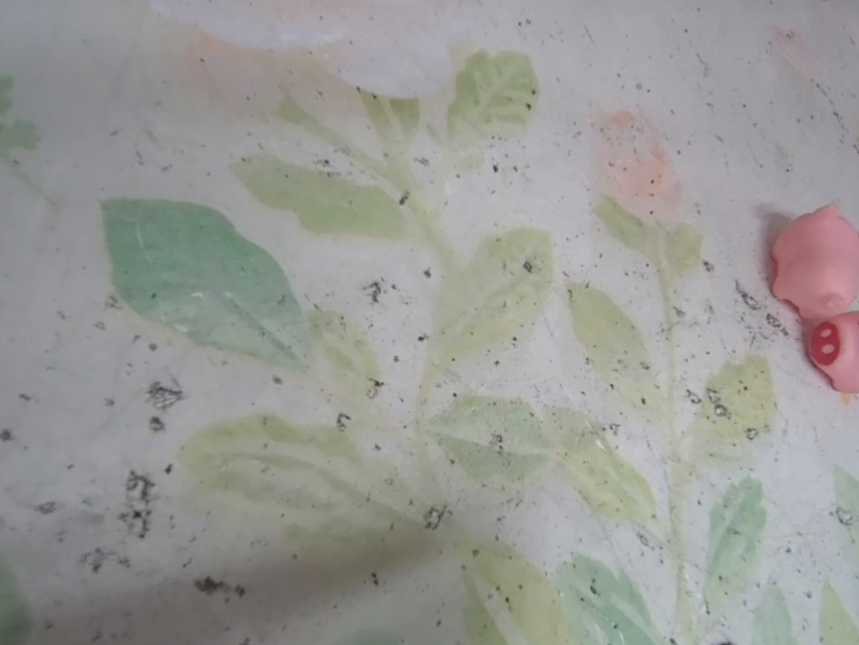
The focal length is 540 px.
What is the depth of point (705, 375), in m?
0.197
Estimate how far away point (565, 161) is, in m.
0.197
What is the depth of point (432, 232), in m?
0.162
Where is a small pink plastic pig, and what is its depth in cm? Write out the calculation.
Pixel: (818, 250)
Edges: (782, 233), (857, 290)
Span in the image = √((857 - 782)² + (290 - 233)²) = 94 px
Real span ≈ 3.6 cm
Depth = focal length × real span / span in the image = 540 × 3.6 / 94 = 20.7 cm
